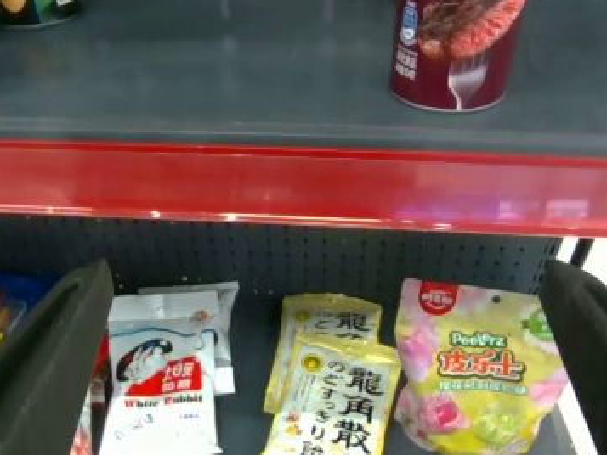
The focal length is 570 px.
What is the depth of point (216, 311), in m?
0.71
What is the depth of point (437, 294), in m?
0.53
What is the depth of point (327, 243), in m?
0.74
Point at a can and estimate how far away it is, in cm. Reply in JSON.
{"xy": [458, 28], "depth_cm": 27.7}
